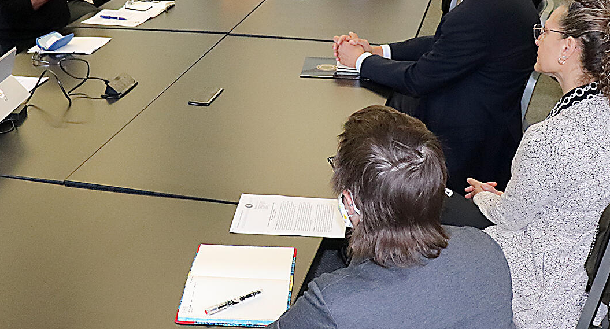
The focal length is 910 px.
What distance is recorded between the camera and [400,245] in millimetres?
1619

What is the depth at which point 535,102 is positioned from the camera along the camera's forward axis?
17.6 feet

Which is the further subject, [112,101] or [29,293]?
[112,101]

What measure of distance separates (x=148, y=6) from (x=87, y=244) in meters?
2.45

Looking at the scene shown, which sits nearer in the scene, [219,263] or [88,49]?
[219,263]

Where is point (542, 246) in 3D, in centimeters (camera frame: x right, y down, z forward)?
(58, 20, 234)

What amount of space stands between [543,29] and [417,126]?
1.11 metres

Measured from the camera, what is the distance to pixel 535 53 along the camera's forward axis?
3.46 metres

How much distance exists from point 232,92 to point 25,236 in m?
1.23

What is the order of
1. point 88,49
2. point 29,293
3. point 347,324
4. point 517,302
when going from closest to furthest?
point 347,324, point 29,293, point 517,302, point 88,49

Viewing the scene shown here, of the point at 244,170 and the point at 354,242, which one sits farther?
the point at 244,170

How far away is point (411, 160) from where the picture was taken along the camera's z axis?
1642mm

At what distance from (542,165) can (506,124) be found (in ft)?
4.01

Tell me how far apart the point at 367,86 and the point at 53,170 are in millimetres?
1279

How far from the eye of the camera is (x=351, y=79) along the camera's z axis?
11.2 feet

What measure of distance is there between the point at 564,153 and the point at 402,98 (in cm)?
160

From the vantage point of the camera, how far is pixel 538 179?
2.33 metres

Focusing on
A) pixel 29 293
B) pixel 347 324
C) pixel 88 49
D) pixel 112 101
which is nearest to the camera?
pixel 347 324

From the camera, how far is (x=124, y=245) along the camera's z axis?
213cm

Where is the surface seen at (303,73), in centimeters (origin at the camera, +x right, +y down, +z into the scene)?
(-1, -34, 345)

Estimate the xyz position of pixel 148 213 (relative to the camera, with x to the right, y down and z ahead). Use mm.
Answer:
(-399, 125, 2303)

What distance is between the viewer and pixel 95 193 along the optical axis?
2.41m

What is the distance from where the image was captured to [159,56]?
11.9 feet
